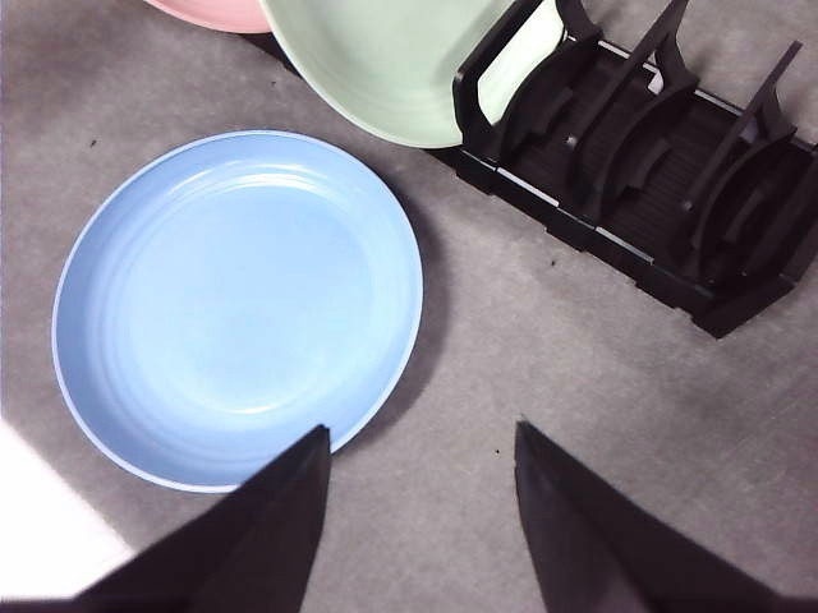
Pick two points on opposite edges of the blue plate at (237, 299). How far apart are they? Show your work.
Actual span ≈ 19.6 cm
Edge pixels: (56, 373), (416, 241)
Span in the image = √((416 - 56)² + (373 - 241)²) = 383 px
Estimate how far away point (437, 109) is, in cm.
32.0
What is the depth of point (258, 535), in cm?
8.2
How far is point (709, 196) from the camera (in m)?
0.297
